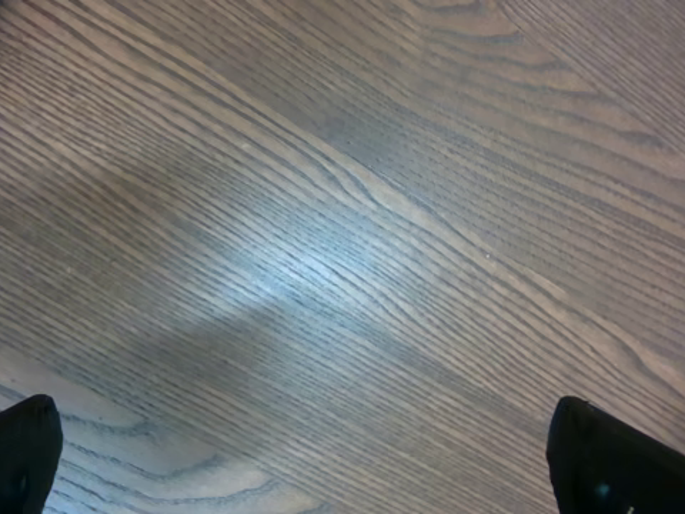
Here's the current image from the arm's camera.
Compared with pixel (63, 247), pixel (366, 337) is farther from the lens by 4cm.
Of the two, pixel (34, 229) and pixel (484, 80), the farther is pixel (484, 80).
The segment joining pixel (503, 113) and pixel (366, 337) has a length of 15cm.
Taking depth into account, pixel (34, 229) and pixel (441, 394) are 22cm apart.
The range from the camera to pixel (441, 394) is 26cm.
